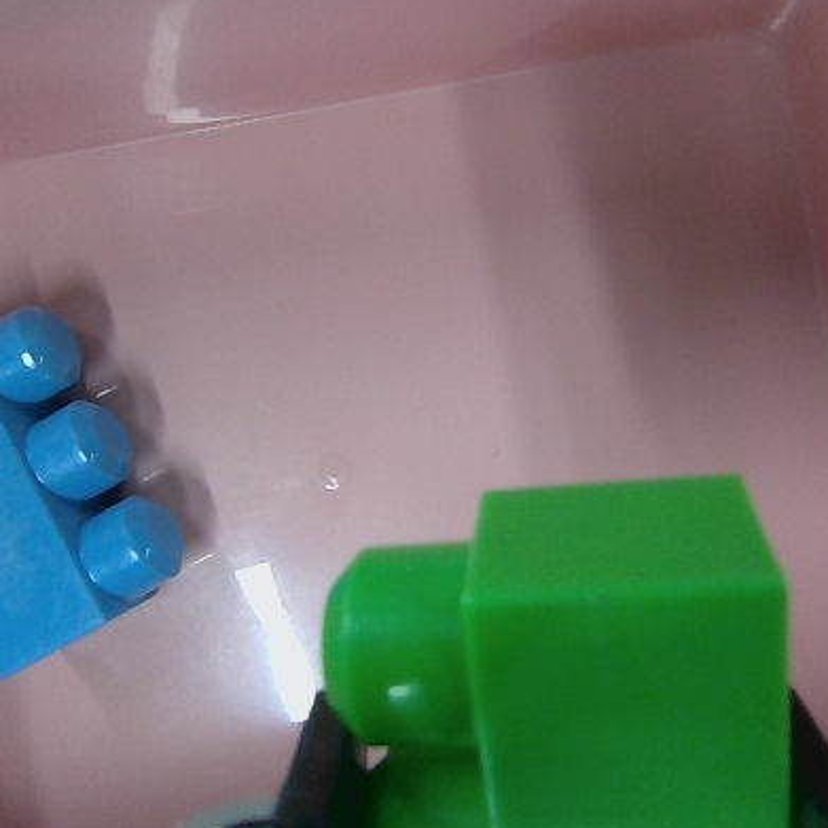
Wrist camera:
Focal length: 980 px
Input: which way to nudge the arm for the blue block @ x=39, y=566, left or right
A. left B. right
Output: A
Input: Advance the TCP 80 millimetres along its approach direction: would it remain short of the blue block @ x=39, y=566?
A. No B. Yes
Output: B
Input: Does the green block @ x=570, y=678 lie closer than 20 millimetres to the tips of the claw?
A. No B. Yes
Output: A
